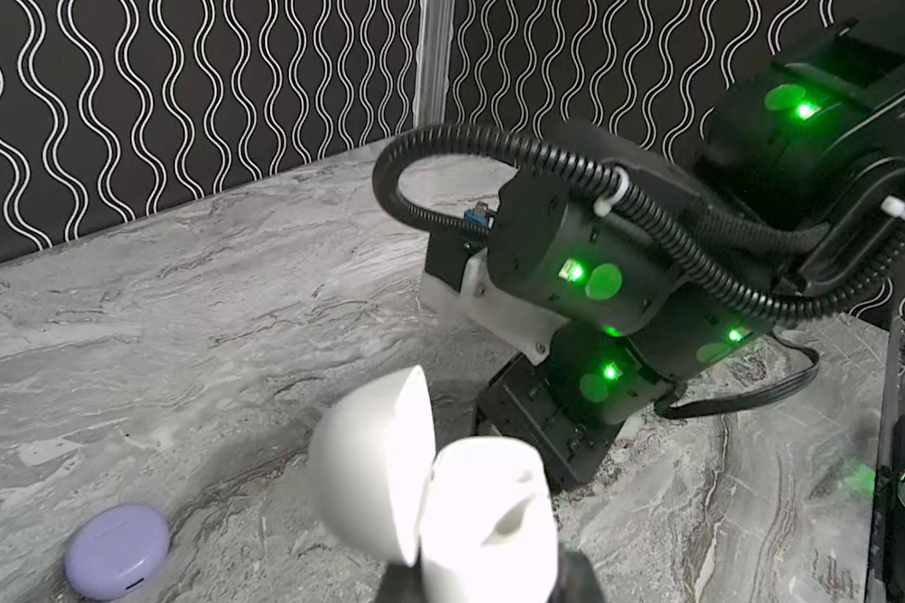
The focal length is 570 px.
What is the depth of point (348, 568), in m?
0.35
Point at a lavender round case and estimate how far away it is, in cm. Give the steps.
Location: (121, 545)
Edges: (93, 518), (139, 583)
Size in pixels = √((139 − 93)² + (583 − 518)²) = 80 px
Physical size ≈ 4.6 cm
Distance from the camera = focal length × physical size / size in pixels = 570 × 4.6 / 80 = 32.8 cm
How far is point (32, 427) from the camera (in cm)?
39.4
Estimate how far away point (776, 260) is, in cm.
21.6
